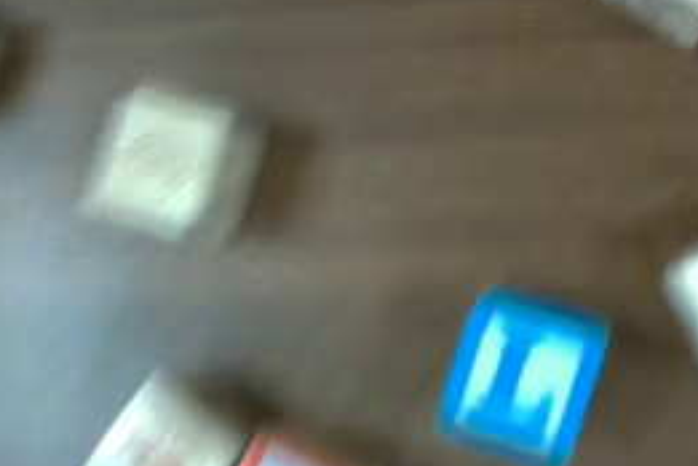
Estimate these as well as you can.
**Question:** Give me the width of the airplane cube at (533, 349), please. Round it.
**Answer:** 0.03m or so.

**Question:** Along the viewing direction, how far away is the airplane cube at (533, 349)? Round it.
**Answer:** Looks like 0.19m.

